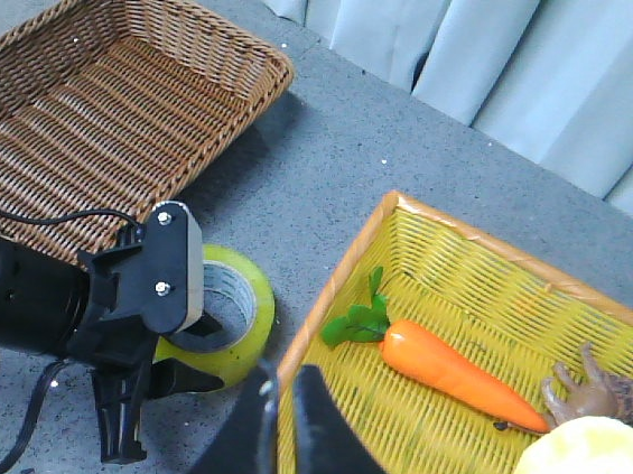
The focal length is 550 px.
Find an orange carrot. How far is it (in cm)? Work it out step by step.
Position in the image: (417, 353)
Edges: (385, 334), (538, 432)
Apparent size = √((538 - 385)² + (432 - 334)²) = 182 px
True size ≈ 13.7 cm
Distance from the camera = focal length × true size / apparent size = 550 × 13.7 / 182 = 41.4 cm
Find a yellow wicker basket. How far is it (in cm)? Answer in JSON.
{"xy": [510, 310], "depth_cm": 47.4}
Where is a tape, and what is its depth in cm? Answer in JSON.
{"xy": [233, 277], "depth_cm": 45.0}
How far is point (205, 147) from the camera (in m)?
0.479
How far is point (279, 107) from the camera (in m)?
0.611
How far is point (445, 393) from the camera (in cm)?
44.6
